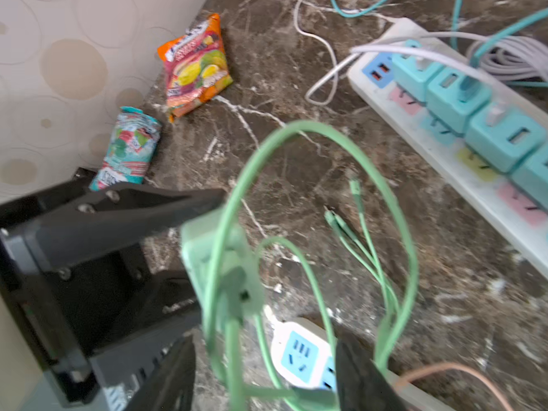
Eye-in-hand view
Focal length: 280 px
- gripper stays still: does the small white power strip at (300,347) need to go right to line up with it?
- no
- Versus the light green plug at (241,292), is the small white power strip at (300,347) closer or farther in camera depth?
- farther
